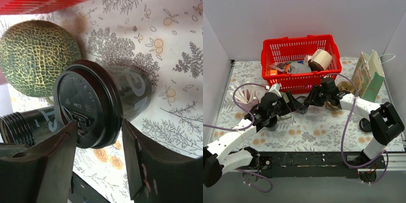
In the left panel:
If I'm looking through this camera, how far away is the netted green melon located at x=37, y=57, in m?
Approx. 0.202m
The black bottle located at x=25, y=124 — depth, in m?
Approx. 0.298m
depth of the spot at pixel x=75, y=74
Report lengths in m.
Approx. 0.145m
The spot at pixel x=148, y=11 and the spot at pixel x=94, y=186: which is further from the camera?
The spot at pixel x=94, y=186
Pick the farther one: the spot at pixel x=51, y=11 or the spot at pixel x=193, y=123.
The spot at pixel x=51, y=11
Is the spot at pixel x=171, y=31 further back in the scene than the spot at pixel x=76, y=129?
Yes
